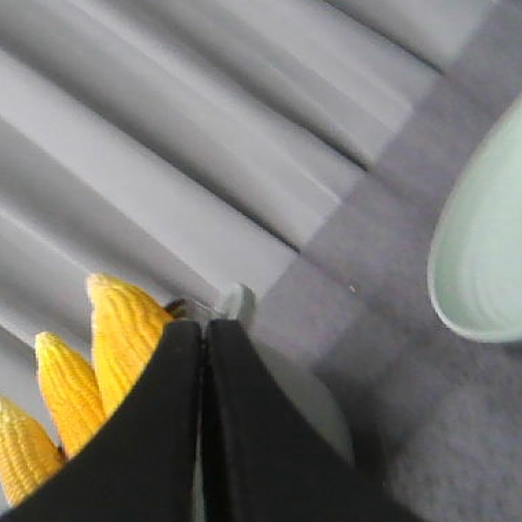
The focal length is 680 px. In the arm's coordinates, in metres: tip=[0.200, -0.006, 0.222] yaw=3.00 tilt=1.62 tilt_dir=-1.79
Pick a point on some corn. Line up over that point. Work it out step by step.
Corn: at (28, 459)
Spot straight below the gripper: right of the image
Offset right in the image: about -0.263 m
Offset up in the image: about 0.300 m
Image right, in the arm's axes = (cos(yaw), sin(yaw)) = (cos(3.00), sin(3.00)) = (-0.990, 0.141)
Image up, in the arm's axes = (-sin(yaw), cos(yaw)) = (-0.141, -0.990)
Move = offset right * image right + offset up * image up = -0.263 * (-0.990, 0.141) + 0.300 * (-0.141, -0.990) = (0.218, -0.334) m
Target = tip + move = (0.200, -0.006) + (0.218, -0.334) = (0.418, -0.340) m
Distance to move = sqrt(0.218^2 + (-0.334)^2) = 0.399 m
Already lined up (within 0.02 m)? 0.399 >= 0.02, so no
